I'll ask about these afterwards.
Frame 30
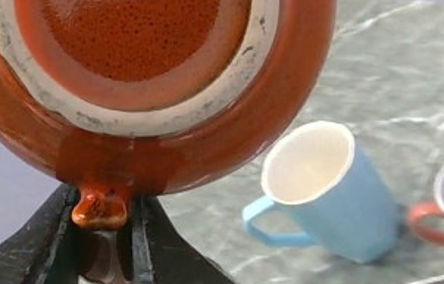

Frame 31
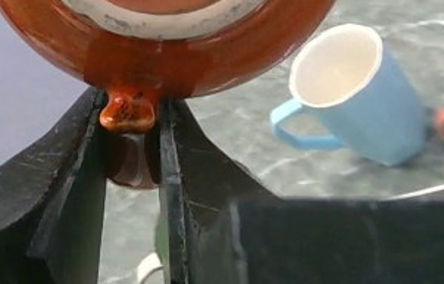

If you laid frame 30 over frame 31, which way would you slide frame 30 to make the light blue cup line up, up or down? up
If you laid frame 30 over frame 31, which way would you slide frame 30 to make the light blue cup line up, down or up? up
